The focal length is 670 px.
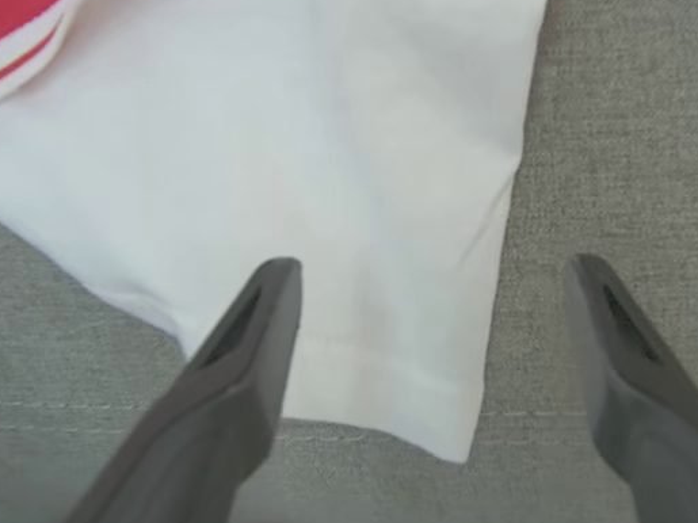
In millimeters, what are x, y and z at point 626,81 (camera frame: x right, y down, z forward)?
(55, -36, 125)

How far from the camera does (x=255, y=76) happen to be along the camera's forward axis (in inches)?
5.52

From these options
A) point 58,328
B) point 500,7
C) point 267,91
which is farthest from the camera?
point 58,328

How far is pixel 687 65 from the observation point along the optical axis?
12.0cm

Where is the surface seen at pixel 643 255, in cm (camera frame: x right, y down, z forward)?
(6.0, -0.1, 12.9)

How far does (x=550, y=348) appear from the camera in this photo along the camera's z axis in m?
0.140

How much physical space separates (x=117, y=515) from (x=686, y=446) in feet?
0.199

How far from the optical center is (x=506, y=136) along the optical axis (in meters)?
0.126

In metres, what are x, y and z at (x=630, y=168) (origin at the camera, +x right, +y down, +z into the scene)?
(0.056, -0.018, 0.127)

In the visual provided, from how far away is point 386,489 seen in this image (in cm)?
16.5

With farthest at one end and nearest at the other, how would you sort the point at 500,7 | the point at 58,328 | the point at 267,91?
the point at 58,328 > the point at 267,91 > the point at 500,7

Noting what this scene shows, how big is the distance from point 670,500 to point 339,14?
100 millimetres

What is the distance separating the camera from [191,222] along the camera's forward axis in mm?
149

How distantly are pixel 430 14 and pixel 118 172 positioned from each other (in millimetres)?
76

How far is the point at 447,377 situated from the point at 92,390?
0.302ft

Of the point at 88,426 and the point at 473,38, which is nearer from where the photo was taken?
the point at 473,38

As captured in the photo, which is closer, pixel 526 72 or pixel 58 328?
pixel 526 72

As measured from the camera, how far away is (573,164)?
13.0 cm

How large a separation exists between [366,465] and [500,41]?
0.102 metres

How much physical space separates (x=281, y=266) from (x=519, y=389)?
0.065 metres

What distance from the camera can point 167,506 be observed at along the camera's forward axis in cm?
7.5

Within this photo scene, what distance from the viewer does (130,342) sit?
0.559 ft
